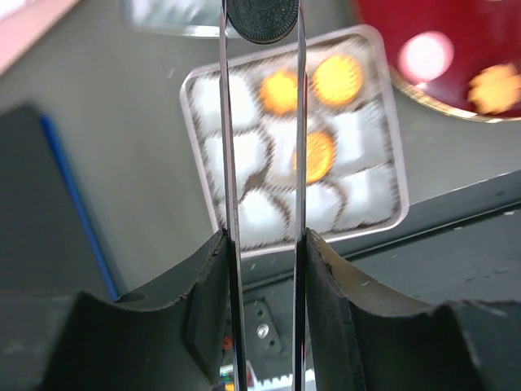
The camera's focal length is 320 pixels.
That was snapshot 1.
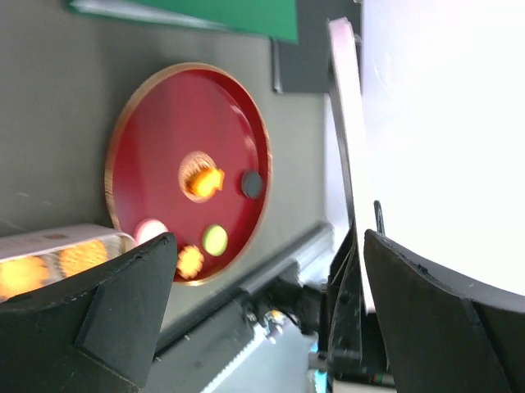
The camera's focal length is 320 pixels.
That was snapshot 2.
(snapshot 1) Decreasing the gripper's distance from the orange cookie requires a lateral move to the right.
